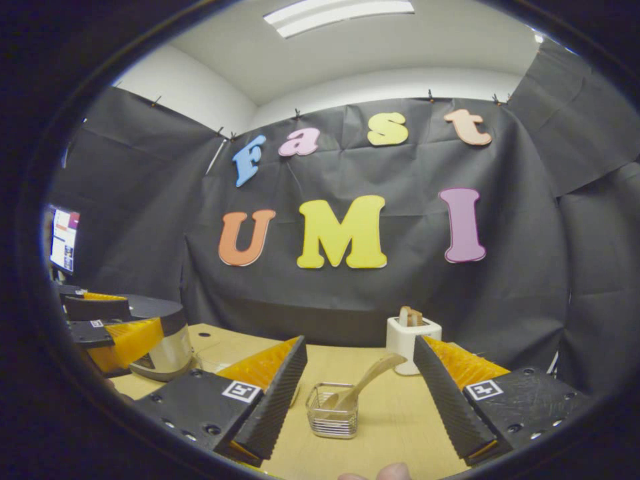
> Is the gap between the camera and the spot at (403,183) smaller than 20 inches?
No.
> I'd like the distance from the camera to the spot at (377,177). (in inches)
33.2
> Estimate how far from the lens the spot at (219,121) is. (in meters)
1.581
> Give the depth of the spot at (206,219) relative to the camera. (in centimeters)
122.2
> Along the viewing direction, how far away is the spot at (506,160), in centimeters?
57.5
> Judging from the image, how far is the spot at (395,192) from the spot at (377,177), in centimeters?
12.0
